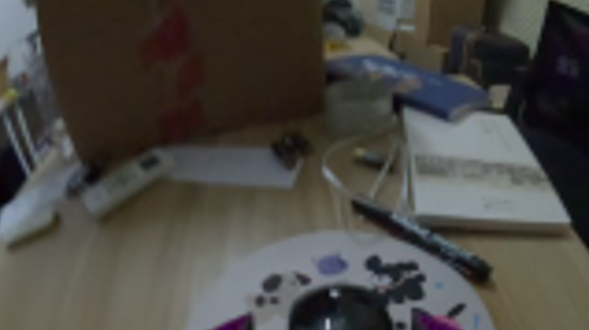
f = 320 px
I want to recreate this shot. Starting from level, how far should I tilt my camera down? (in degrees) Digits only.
34
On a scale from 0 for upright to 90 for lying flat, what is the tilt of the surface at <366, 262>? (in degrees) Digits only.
88
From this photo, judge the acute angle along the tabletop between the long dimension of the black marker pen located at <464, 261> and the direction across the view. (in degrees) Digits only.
48
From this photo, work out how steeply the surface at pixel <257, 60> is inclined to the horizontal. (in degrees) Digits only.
89
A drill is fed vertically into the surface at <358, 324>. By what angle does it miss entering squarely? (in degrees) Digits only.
13
